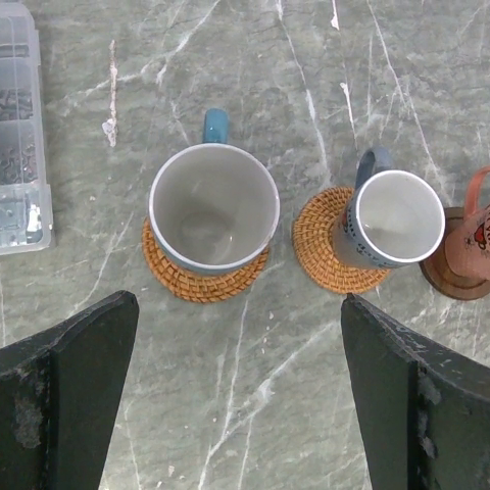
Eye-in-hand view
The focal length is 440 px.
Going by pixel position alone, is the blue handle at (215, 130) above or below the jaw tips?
In the photo, the blue handle at (215, 130) is above the jaw tips.
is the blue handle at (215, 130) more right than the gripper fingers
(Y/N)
N
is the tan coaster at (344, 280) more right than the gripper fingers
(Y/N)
Y
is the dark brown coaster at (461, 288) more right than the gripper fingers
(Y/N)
Y
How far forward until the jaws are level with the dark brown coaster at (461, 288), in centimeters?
Roughly 15.0 centimeters.
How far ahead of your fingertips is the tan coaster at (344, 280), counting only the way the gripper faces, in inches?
Roughly 5.7 inches ahead of the tips.
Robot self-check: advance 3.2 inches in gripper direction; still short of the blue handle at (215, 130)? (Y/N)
Y
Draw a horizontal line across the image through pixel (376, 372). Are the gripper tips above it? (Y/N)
Y.
